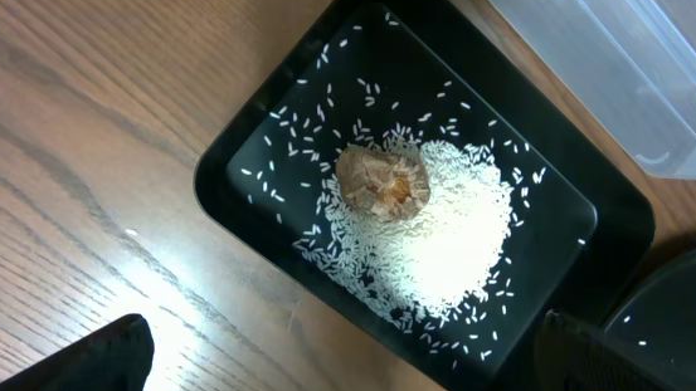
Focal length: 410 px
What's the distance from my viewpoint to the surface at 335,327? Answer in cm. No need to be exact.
Maybe 28 centimeters.
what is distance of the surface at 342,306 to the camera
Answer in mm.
Depth: 275 millimeters.
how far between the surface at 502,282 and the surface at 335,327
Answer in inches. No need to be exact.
Around 5 inches, point to point.
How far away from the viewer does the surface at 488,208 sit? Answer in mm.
300 millimeters or so.
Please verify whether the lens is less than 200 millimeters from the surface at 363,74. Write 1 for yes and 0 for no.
0
